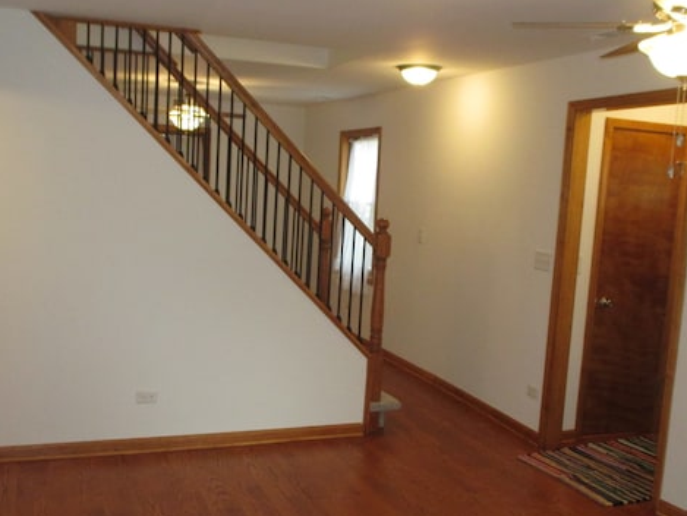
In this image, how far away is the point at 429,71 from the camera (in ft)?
16.9

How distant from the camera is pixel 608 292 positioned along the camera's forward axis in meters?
4.94

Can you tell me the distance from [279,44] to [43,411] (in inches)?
119

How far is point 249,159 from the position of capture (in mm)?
4852

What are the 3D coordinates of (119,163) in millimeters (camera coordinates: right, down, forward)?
(-1275, -536, 4161)

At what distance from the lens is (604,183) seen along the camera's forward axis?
4.82 meters

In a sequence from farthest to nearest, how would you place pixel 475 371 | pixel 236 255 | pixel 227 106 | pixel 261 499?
pixel 227 106
pixel 475 371
pixel 236 255
pixel 261 499

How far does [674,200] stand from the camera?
5.12 meters

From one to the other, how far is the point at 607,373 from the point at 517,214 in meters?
1.23

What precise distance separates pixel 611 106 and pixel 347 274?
375 centimetres

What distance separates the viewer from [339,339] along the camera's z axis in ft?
15.4

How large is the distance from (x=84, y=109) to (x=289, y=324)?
1.74 meters

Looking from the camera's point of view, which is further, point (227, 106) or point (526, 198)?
point (227, 106)

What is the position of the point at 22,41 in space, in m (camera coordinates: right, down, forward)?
(-1.72, -1.16, 3.95)

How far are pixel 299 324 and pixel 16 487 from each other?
184cm

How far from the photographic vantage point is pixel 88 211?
4125mm

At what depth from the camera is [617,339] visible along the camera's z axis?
500 cm

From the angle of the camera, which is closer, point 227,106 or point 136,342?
point 136,342

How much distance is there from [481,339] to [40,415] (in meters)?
3.06

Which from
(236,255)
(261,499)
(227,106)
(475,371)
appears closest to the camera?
(261,499)

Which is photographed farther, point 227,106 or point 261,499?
point 227,106

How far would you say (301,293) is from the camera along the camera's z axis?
15.1 feet

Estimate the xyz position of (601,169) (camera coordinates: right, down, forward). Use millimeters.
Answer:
(1663, -569, 4804)
